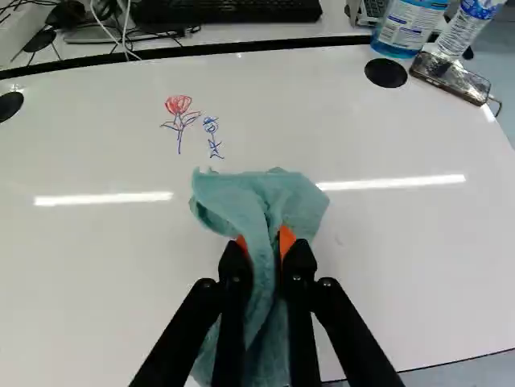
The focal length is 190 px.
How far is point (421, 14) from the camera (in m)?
0.342
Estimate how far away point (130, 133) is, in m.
0.358
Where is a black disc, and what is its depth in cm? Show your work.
Position in the image: (383, 72)
Edges: (365, 66), (405, 79)
Size in pixels = sqrt((405 - 365)^2 + (79 - 66)^2) = 42 px
Real size: about 8.9 cm
Distance = focal length * real size / size in pixels = 190 * 8.9 / 42 = 40.3 cm
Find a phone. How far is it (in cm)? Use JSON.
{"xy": [430, 68], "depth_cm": 39.6}
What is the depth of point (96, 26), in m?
0.429
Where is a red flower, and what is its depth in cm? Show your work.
Position in the image: (178, 104)
Edges: (165, 105), (189, 105)
Size in pixels = 189 - 165 = 24 px
Real size: about 4.9 cm
Distance = focal length * real size / size in pixels = 190 * 4.9 / 24 = 38.8 cm
